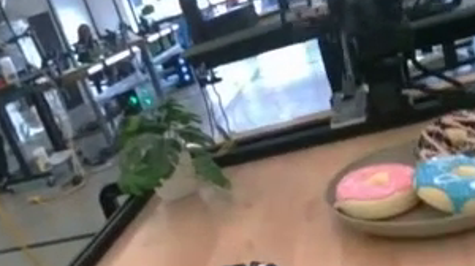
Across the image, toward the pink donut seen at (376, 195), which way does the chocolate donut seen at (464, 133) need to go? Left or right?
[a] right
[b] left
[b]
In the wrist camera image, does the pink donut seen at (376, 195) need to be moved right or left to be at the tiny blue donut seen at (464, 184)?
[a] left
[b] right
[b]
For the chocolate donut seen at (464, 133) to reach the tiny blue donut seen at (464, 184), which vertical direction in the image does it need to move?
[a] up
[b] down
[b]
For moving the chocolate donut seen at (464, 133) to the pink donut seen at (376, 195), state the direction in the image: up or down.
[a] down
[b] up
[a]
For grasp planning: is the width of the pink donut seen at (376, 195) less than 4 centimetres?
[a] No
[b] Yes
[a]
